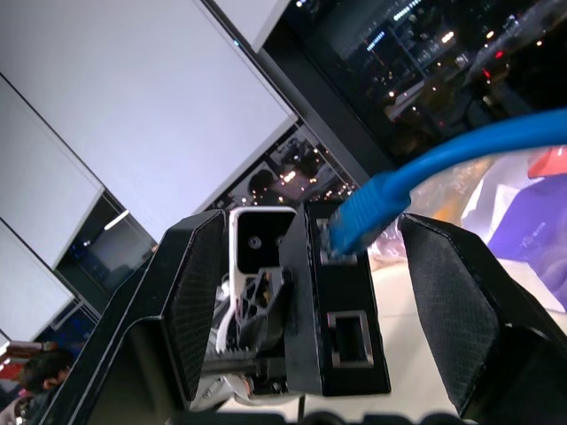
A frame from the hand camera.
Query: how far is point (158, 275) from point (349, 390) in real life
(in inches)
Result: Point (349, 390) and point (158, 275) are 2.2 in apart.
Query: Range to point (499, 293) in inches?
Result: The camera is separated from point (499, 293) by 2.5 in.
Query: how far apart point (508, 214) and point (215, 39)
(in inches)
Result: The distance of point (508, 214) from point (215, 39) is about 38.2 in.
